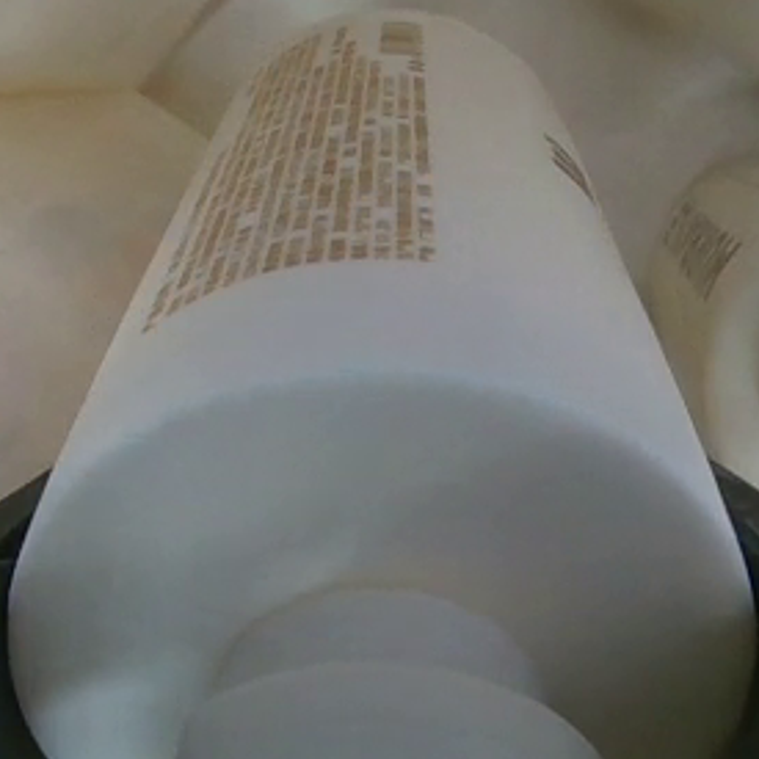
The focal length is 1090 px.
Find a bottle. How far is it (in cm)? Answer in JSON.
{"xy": [385, 476], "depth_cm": 8.5}
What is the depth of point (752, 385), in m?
0.193
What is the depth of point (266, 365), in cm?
8.6
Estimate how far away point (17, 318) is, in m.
0.175
